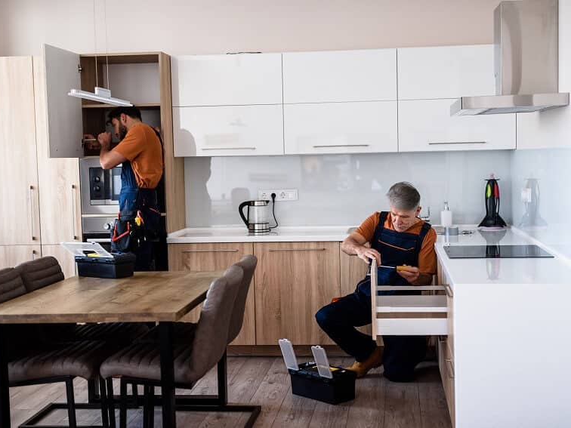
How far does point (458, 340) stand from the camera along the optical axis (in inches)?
111

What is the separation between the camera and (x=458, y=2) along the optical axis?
4879 millimetres

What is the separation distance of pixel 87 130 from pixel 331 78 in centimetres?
174

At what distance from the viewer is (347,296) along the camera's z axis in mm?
4155

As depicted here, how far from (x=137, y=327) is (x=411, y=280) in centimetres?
148

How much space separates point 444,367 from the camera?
3568mm

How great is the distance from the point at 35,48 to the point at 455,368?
3943 millimetres

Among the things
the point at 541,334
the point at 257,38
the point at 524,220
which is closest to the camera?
the point at 541,334

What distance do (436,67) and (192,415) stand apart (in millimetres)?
2637

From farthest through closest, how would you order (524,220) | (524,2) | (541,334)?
(524,220) > (524,2) > (541,334)

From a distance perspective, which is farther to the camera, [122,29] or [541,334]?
[122,29]

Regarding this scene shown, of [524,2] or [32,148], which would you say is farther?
[32,148]

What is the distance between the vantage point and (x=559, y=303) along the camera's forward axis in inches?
108

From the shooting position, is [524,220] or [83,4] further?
[83,4]

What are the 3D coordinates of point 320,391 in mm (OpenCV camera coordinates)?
(185, 936, 3767)

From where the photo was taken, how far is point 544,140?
12.3ft

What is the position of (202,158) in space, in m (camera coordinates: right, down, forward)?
(-0.60, -0.40, 5.19)

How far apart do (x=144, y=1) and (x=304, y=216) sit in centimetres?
193

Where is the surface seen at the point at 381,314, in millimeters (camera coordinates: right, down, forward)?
(447, 470, 3342)

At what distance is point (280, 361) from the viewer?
461 cm

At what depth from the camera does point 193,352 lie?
291 cm

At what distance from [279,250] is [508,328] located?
2053 mm

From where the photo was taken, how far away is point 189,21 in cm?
512
